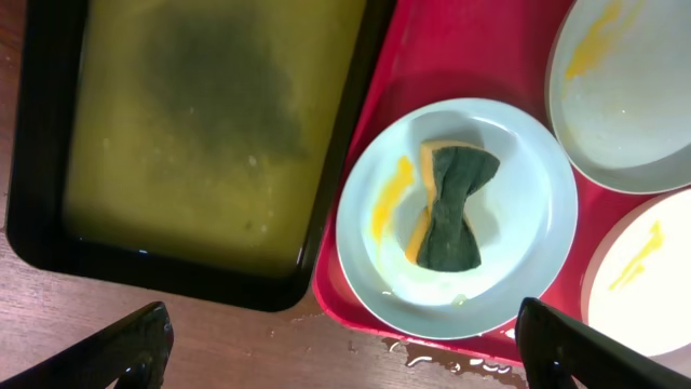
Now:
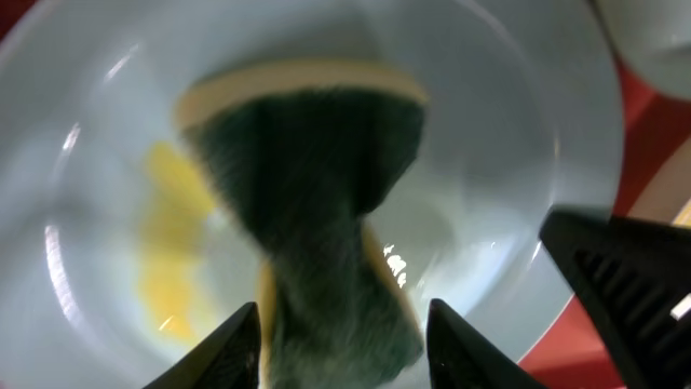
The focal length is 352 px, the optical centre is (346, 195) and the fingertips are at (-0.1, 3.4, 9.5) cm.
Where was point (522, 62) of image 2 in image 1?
[535, 160]
